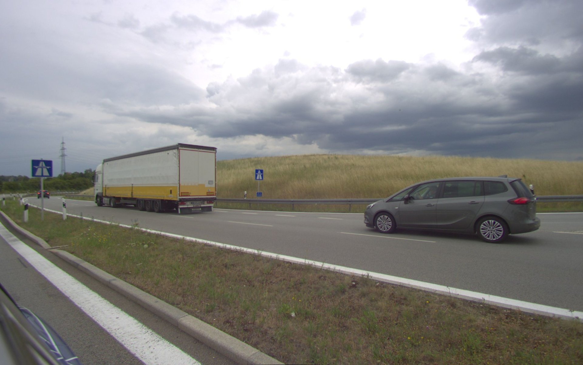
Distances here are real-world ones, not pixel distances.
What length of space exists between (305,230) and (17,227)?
11046 mm

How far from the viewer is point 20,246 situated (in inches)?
314

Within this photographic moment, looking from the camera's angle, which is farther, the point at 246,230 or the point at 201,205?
the point at 201,205

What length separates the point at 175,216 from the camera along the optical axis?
56.2ft

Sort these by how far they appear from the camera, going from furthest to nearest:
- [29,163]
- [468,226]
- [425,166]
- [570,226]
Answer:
[425,166] → [29,163] → [468,226] → [570,226]

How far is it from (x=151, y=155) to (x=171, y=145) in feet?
9.01

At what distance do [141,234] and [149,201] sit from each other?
11982 mm

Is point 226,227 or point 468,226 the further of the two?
point 226,227

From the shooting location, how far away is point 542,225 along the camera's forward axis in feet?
22.3

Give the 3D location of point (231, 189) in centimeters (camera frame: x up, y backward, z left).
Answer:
(-90, -3282, 605)

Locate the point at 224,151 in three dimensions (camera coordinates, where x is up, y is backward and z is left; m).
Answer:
(1.75, -18.51, 3.83)

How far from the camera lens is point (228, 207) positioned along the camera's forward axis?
23.3 meters

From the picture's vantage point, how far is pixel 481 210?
7503 mm

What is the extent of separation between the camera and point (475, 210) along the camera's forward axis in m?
7.55

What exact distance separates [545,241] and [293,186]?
22.1 m

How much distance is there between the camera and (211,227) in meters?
11.6

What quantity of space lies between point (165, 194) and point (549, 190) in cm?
1752

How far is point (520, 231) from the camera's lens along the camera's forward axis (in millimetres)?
7033

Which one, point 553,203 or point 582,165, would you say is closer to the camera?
point 553,203

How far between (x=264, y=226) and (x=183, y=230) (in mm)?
2997

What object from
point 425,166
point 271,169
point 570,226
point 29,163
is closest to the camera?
point 570,226

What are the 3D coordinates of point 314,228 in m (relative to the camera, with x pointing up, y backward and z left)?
(-1.63, -10.73, -0.96)

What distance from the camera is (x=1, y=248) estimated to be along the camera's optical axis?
25.6 feet
